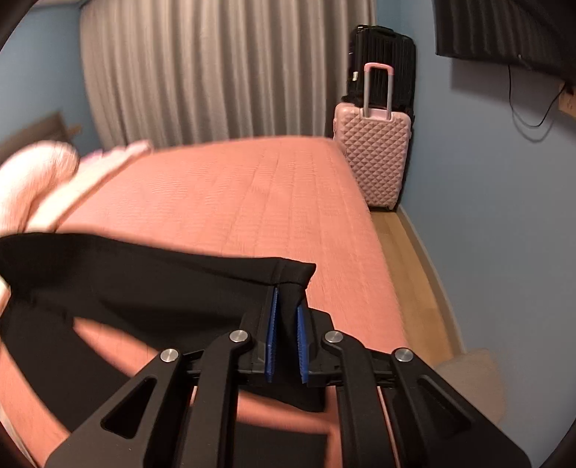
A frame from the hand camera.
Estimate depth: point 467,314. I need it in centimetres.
65.6cm
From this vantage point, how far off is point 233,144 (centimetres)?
105.2cm
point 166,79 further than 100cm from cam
Yes
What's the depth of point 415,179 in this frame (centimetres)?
112.9cm
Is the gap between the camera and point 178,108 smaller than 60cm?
No
